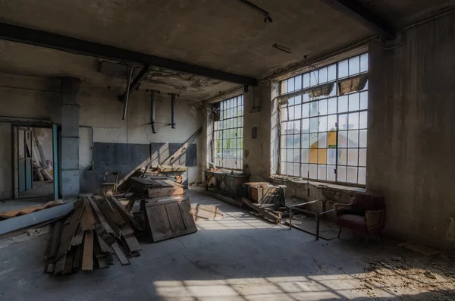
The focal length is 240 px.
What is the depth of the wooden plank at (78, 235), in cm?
343.4
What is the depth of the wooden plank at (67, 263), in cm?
315.7
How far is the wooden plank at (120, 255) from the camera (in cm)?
341.2
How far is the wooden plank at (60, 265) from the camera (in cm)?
309.6
